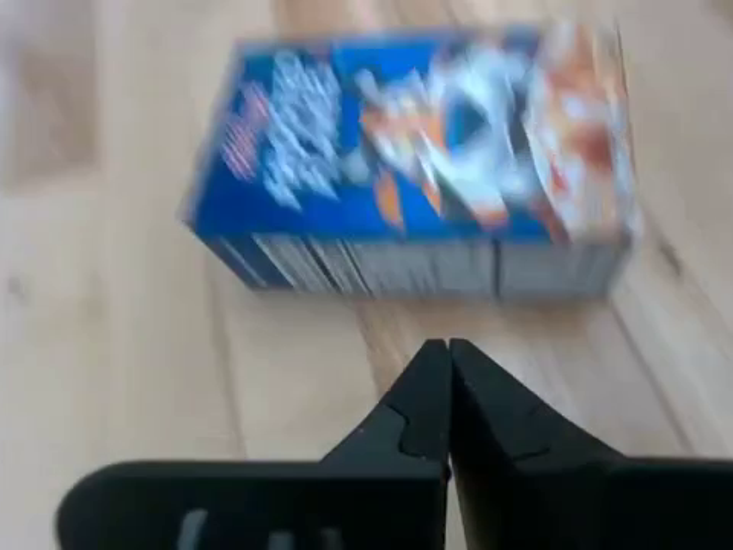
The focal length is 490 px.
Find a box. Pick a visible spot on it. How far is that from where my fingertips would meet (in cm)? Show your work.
Where the fingertips would meet: at (444, 359), depth ≈ 10.9 cm
Box: at (416, 165), depth ≈ 13.2 cm
Forward = object depth − fingertip depth = 13.2 − 10.9 = 2.3 cm
Right of the fingertips ≈ -0.5 cm
Down from the fingertips ≈ -4.8 cm
Straight-line distance = √(forward² + right² + down²) = √(2.3² + (-0.5)² + (-4.8)²) = 5.3 cm
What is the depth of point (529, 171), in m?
0.13
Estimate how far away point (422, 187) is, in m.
0.13
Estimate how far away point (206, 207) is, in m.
0.14
